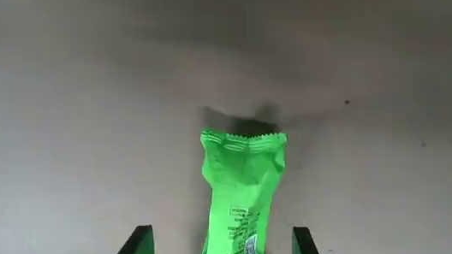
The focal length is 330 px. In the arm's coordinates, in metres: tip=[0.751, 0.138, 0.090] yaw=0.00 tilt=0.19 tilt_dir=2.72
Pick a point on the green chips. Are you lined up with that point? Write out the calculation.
Green chips: at (237, 218)
Going straight down, the gripper lands at: (236, 216)
Error right in the image: about 0.000 m
Error up in the image: about -0.002 m
Image right, in the arm's axes = (cos(yaw), sin(yaw)) = (cos(0.00), sin(0.00)) = (1.000, 0.000)
Image up, in the arm's axes = (-sin(yaw), cos(yaw)) = (0.000, 1.000)
Move = error right * image right + error up * image up = 0.000 * (1.000, 0.000) + (-0.002) * (0.000, 1.000) = (0.000, -0.002) m
Target = tip + move = (0.751, 0.138) + (0.000, -0.002) = (0.751, 0.136) m
Distance to move = sqrt(0.000^2 + (-0.002)^2) = 0.002 m
Lined up (within 0.02 m)? 0.002 < 0.02, so yes
